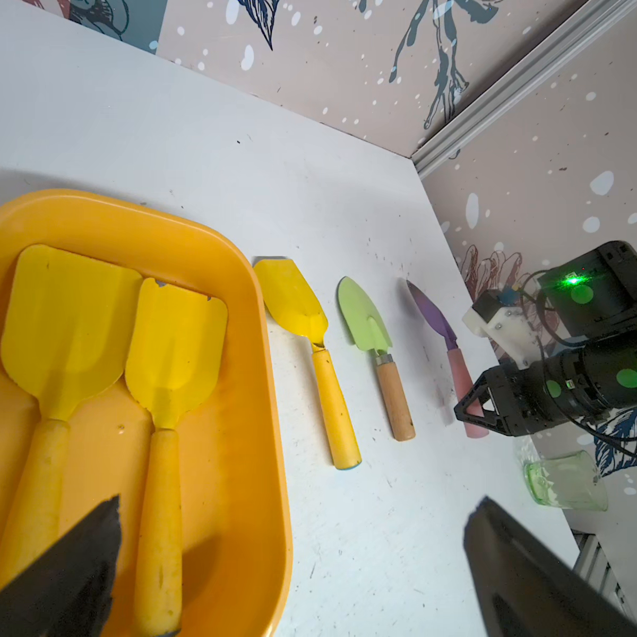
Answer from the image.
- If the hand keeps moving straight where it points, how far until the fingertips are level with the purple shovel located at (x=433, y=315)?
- roughly 38.2 centimetres
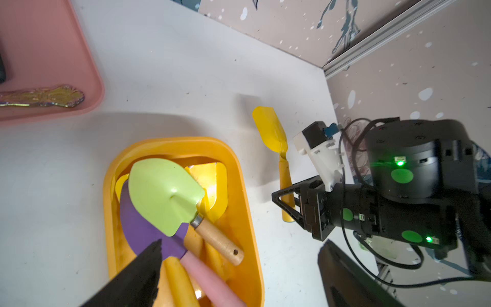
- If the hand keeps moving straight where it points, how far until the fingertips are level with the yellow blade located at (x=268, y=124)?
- roughly 22.9 centimetres
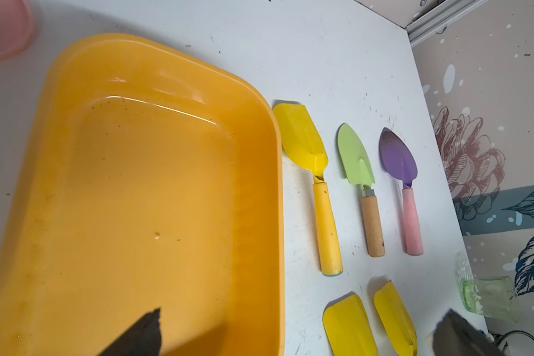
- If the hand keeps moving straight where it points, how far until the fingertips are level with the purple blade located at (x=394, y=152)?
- roughly 38.3 centimetres
